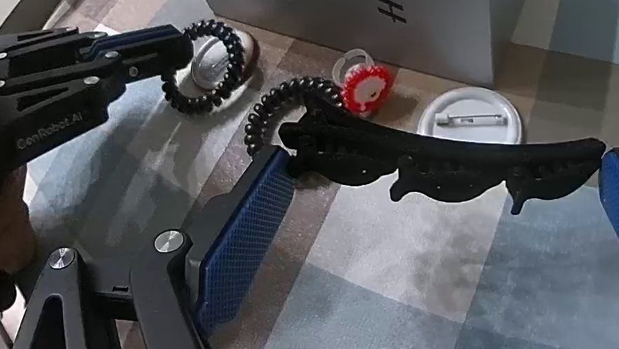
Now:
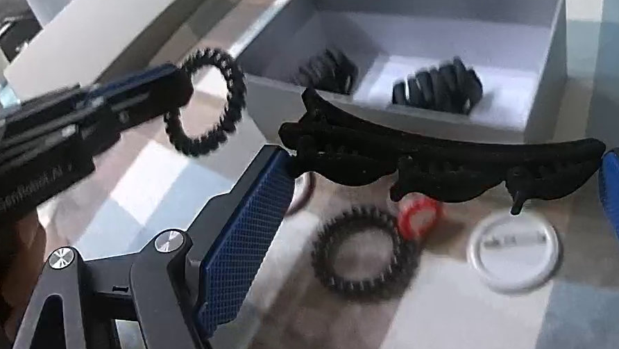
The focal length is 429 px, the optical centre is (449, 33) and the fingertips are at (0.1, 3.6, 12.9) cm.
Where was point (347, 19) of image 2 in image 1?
out of view
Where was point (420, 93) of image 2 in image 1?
out of view
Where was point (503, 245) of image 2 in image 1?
[459, 125]
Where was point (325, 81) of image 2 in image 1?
out of view
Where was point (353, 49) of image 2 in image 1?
out of view
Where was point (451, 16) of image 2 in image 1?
out of view
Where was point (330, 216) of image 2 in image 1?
[270, 89]
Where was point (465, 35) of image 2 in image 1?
out of view
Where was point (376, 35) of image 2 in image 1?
out of view
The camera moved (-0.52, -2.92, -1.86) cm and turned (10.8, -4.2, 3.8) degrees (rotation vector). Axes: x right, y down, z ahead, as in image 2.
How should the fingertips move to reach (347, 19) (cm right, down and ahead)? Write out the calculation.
In image 1: out of view, so can't triangulate
Depth ~ 30.0 cm
Right of the camera ~ -7.3 cm
Down from the camera ~ -0.9 cm
From the fingertips = (right, down, depth) - fingertips = (-7.3, -0.9, 30.0) - (0.1, 3.6, 12.9) = (-7.4, -4.5, 17.1) cm
Between the fingers? no
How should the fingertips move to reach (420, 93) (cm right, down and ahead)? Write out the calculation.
In image 1: out of view, so can't triangulate
Depth ~ 21.3 cm
Right of the camera = (x - centre x) * depth / focal length = (420 - 449) * 21.3 / 429 = -1.4 cm
Down from the camera = (y - centre y) * depth / focal length = (93 - 33) * 21.3 / 429 = 3.0 cm
From the fingertips = (right, down, depth) - fingertips = (-1.4, 3.0, 21.3) - (0.1, 3.6, 12.9) = (-1.5, -0.6, 8.4) cm
Between the fingers? no
